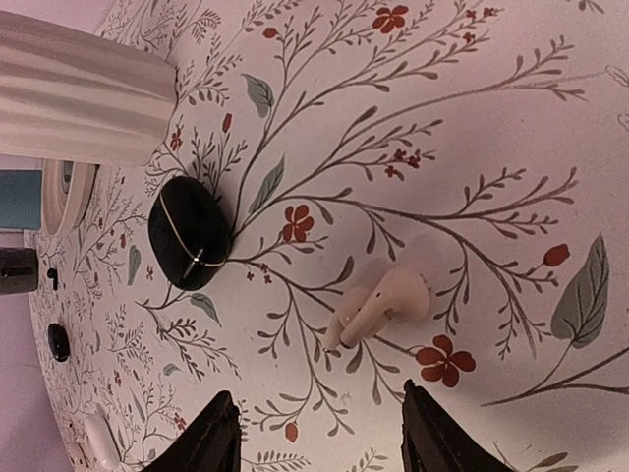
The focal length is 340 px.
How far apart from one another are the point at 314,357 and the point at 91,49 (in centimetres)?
19.4

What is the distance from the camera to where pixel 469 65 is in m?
0.09

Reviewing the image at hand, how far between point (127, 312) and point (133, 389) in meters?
0.07

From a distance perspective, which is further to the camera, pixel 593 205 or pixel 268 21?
pixel 268 21

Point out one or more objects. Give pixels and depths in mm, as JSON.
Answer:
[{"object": "black case", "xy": [189, 239], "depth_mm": 138}, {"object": "white earbud", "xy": [378, 304], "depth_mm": 99}]

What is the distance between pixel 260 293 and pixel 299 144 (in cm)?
6.6

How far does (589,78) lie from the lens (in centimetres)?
7.2

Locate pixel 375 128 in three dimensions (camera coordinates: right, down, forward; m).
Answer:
(0.021, -0.037, 0.114)

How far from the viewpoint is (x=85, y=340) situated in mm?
298

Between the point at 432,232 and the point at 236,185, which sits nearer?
the point at 432,232

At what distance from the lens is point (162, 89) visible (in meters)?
0.18

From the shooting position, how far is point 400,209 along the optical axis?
10.9 centimetres

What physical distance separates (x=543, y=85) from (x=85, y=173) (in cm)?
32.6

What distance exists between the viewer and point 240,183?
152 mm

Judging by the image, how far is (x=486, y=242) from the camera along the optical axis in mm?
93

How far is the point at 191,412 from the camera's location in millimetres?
178

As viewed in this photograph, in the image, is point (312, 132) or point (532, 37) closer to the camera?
point (532, 37)

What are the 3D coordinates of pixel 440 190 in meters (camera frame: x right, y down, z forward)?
(0.040, -0.014, 0.101)
